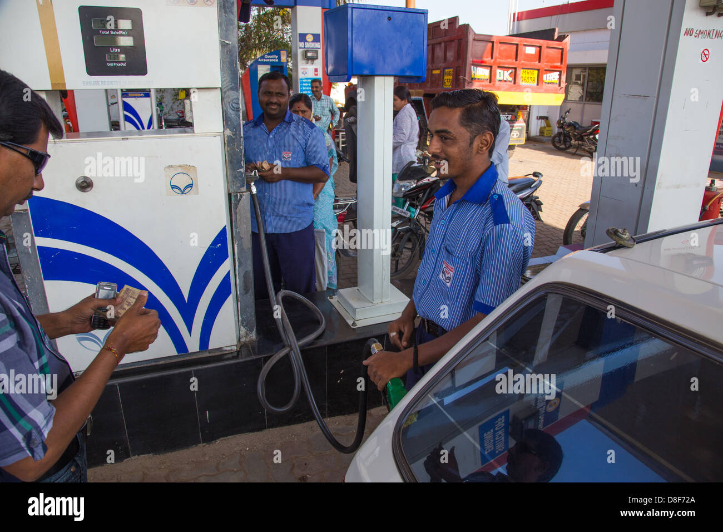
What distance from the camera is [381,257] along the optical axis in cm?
345

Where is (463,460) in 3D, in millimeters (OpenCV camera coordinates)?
(259, 494, 1312)

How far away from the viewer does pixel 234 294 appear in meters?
3.05

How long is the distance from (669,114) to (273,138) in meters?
2.61

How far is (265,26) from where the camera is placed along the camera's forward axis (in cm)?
2295

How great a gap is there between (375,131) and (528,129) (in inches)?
730

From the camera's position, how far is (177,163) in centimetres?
270

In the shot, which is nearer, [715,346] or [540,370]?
[715,346]

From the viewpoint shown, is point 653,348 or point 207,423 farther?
point 207,423

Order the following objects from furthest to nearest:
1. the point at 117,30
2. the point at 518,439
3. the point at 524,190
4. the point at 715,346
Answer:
1. the point at 524,190
2. the point at 117,30
3. the point at 518,439
4. the point at 715,346

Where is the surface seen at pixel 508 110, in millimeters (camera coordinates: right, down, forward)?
(3889, -4110, 13648)

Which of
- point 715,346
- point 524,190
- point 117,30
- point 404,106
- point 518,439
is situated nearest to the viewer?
point 715,346

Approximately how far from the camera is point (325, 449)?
10.3 ft

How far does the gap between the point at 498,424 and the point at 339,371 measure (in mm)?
2048

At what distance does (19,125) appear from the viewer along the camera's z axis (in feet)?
4.24

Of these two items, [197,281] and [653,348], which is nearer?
[653,348]

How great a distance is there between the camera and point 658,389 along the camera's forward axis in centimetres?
116

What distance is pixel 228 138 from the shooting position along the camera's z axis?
9.29 ft

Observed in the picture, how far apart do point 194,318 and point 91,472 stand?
101 cm

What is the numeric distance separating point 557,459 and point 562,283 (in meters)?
0.42

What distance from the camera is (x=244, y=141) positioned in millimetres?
3918

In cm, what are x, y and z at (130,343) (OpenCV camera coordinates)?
(-70, 24, 157)

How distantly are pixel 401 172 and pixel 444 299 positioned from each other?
440 centimetres
